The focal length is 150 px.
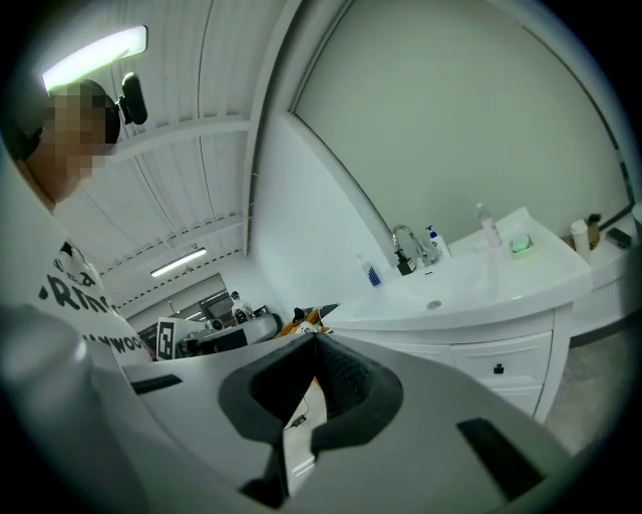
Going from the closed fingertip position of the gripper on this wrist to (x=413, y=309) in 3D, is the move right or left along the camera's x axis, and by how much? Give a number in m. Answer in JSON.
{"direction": "right", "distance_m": 0.311}

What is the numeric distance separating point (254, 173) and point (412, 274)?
2368mm

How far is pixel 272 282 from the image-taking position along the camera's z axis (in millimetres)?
3546

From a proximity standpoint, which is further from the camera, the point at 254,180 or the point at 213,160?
the point at 254,180

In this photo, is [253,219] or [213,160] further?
[253,219]

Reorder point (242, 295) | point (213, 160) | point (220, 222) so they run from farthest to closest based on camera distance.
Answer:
point (242, 295), point (220, 222), point (213, 160)

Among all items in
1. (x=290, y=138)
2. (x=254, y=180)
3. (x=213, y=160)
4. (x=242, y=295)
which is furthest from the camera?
(x=242, y=295)

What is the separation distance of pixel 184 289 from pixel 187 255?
2.137 meters

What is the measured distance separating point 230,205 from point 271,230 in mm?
1039

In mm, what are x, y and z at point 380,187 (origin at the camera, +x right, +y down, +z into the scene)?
(434, -501, 974)

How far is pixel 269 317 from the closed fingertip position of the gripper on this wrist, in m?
0.073

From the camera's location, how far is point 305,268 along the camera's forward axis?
1905 millimetres

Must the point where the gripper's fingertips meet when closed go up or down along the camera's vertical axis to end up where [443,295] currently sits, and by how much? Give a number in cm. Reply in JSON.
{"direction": "down", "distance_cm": 6.4}

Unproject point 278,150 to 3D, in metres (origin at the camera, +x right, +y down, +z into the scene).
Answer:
(-0.424, -1.124, 1.360)

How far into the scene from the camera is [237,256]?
14.226ft

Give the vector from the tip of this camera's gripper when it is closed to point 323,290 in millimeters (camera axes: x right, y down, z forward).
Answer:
(58, 331, 1660)

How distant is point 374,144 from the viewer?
0.855m

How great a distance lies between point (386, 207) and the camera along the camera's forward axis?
100.6 cm

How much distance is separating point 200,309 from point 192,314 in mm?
294

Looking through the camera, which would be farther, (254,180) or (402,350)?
(254,180)

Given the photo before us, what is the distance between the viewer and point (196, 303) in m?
3.621

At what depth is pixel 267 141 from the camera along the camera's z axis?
1.440 metres

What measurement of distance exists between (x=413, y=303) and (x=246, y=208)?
9.328ft

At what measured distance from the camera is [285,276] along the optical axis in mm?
2634

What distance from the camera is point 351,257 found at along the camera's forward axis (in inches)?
47.28

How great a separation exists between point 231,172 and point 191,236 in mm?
1454

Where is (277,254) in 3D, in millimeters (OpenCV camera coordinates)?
(-701, -60, 2495)
